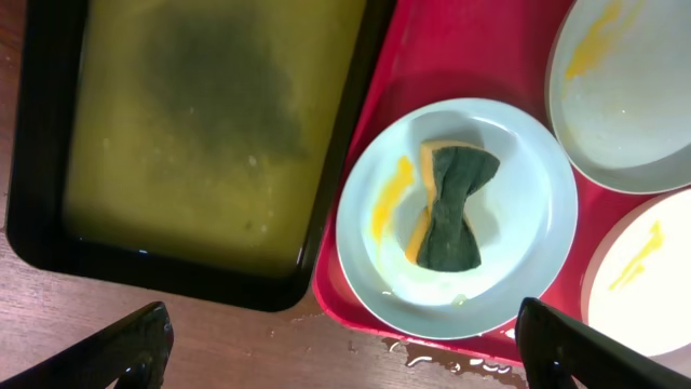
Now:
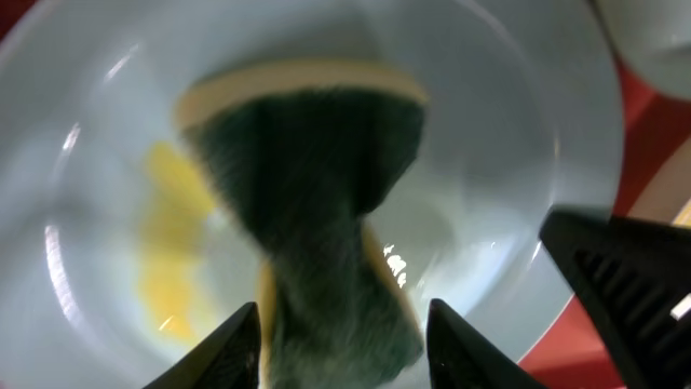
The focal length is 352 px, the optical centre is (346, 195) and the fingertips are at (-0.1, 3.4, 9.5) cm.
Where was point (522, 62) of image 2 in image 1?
[535, 160]
